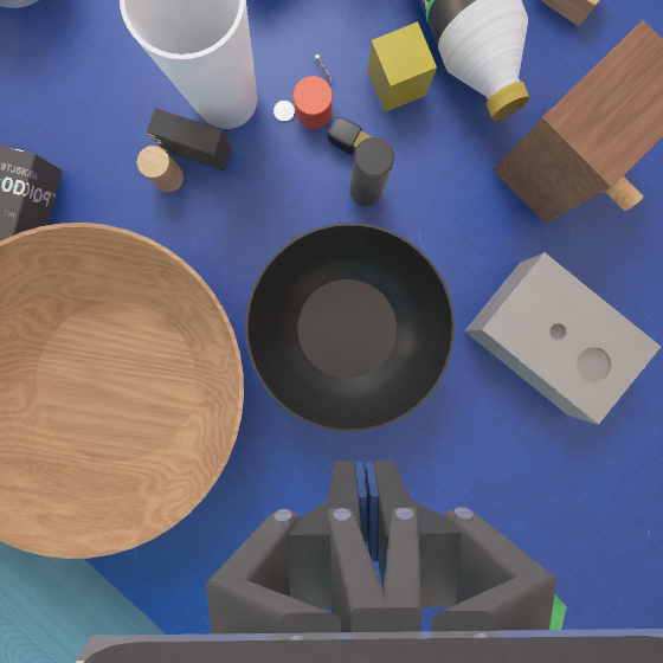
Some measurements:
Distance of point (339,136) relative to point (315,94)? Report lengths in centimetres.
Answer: 4 cm
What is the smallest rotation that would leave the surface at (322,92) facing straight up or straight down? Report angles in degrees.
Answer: 0 deg
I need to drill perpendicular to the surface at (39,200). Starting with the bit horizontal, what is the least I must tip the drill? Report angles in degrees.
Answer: 0 deg
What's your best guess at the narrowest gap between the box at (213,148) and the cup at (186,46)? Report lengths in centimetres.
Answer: 1 cm
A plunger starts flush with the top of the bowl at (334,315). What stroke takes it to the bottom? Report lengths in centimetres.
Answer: 6 cm
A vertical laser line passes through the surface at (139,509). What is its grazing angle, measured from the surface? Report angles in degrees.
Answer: 41 deg
